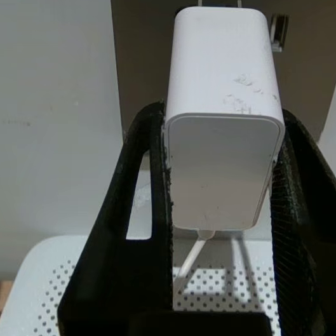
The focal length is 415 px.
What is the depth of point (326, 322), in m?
0.066
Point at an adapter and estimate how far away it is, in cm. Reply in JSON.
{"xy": [224, 129], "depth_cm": 10.4}
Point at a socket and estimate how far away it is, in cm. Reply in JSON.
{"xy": [154, 28], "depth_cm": 14.6}
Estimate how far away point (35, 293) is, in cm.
20.7
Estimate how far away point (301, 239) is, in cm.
8.2
